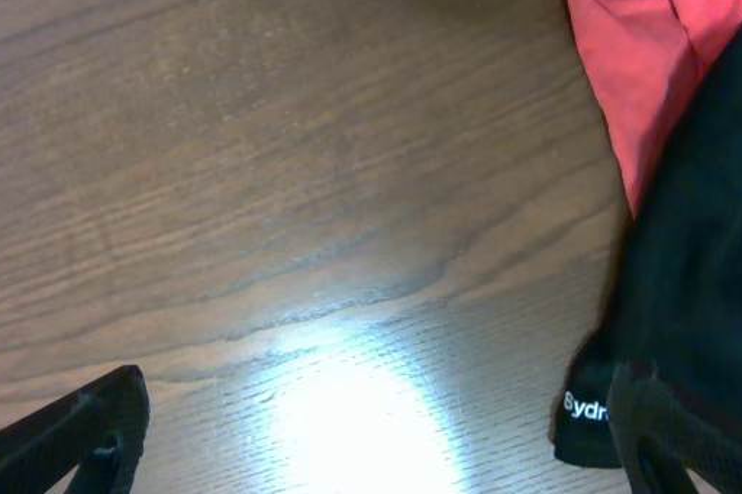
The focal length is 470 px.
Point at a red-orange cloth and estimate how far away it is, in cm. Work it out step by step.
Pixel: (657, 21)
Edge pixels: (569, 9), (695, 86)
Size in the image = √((695 - 569)² + (86 - 9)²) = 148 px
Physical size ≈ 7.3 cm
Depth = focal length × physical size / size in the image = 470 × 7.3 / 148 = 23.2 cm
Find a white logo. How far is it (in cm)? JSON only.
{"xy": [592, 409], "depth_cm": 25.0}
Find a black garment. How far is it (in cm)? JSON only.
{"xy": [712, 320], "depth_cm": 23.4}
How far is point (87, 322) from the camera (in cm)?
26.5
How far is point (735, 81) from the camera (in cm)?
21.2
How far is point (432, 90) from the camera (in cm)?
24.0
